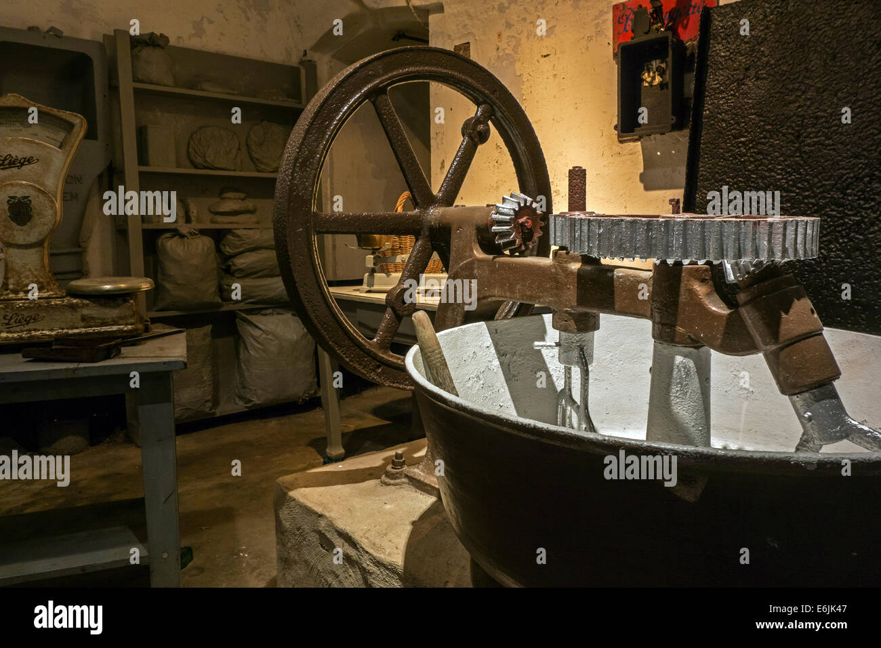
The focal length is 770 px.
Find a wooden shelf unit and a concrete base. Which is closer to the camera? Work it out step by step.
Wooden shelf unit: at (191, 178), depth: about 442.6 cm
Concrete base: at (364, 529), depth: about 142.7 cm
Depths: 142.7 < 442.6
Closer: concrete base
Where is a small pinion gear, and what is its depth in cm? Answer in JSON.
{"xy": [516, 224], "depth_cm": 143.3}
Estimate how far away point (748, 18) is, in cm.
156.9
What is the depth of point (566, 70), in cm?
266.7
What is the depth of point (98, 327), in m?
2.139
